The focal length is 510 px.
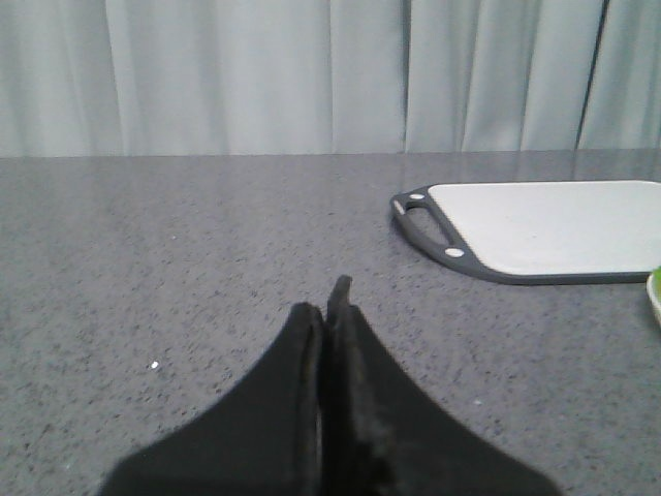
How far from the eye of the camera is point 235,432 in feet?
0.216

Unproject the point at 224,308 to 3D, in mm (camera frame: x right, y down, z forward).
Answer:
(-78, 61, 371)

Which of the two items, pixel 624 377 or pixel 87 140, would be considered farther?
pixel 87 140

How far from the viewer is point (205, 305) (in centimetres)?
37.5

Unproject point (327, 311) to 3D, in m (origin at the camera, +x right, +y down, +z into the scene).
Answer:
(-0.001, 0.021, 0.124)

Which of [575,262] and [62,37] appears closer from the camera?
[575,262]

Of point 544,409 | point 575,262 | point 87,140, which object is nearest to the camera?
point 544,409

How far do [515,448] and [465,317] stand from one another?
0.118 meters

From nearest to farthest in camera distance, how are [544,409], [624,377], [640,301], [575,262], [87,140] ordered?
[544,409] → [624,377] → [640,301] → [575,262] → [87,140]

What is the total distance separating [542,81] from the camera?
772 millimetres

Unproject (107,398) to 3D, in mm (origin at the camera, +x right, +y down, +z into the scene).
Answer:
(-125, 97, 285)

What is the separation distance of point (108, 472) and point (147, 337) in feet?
0.358

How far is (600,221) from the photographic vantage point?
512 millimetres

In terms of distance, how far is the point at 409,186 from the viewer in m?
0.634

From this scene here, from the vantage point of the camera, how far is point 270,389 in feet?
0.262

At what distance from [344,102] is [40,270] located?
47.8cm

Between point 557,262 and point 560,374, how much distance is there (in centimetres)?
14.4

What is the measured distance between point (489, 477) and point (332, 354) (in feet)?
0.185

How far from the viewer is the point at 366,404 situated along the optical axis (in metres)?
0.078

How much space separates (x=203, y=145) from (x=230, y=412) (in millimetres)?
743

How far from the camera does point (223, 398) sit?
77 millimetres

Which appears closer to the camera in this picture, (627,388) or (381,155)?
(627,388)

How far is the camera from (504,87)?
2.559 feet
